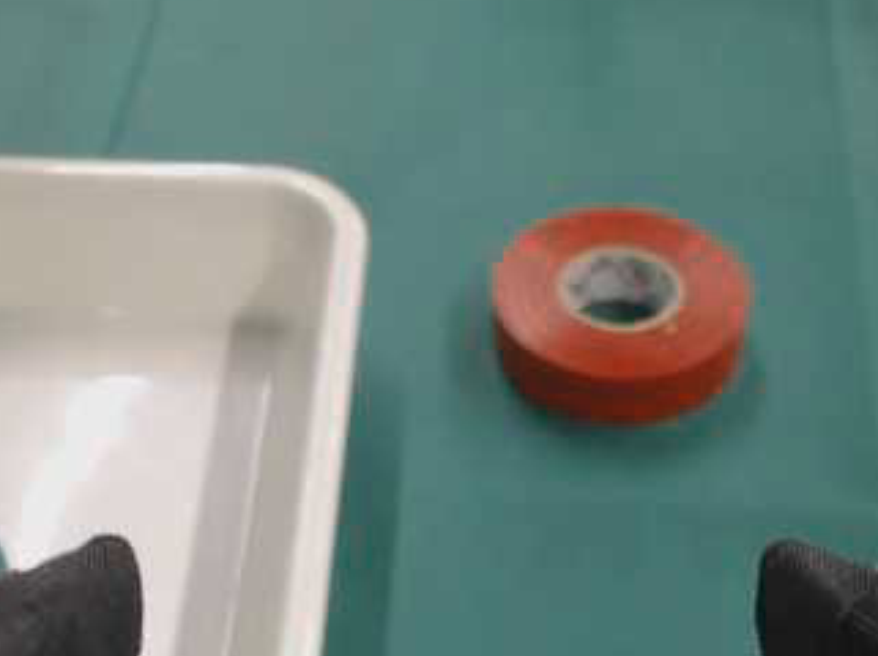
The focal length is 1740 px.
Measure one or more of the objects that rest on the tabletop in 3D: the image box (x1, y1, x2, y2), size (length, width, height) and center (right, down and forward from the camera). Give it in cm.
- red tape roll: [492, 208, 752, 424], [7.2, 7.1, 1.9], [5.3, -0.2, 51.4] cm

